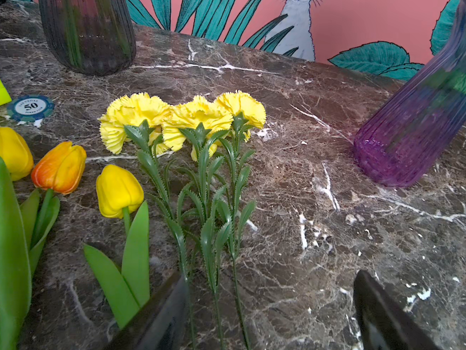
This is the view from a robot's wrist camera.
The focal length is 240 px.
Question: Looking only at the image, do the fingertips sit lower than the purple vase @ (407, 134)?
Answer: yes

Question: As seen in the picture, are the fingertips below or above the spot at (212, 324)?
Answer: above

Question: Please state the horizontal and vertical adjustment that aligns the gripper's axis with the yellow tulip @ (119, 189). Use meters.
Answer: left by 0.127 m, down by 0.034 m

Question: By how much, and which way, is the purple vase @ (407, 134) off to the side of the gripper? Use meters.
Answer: right by 0.175 m

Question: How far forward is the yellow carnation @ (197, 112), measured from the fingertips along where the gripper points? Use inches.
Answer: 7.0 in

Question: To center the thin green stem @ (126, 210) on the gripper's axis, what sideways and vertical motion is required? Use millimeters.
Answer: left by 123 mm, down by 50 mm

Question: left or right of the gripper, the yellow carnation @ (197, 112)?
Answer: left

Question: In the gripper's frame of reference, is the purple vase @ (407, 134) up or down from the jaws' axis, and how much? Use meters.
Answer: down by 0.033 m

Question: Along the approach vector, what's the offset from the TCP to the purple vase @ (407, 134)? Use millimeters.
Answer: 211 mm

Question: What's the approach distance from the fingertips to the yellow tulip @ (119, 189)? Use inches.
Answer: 4.2 in

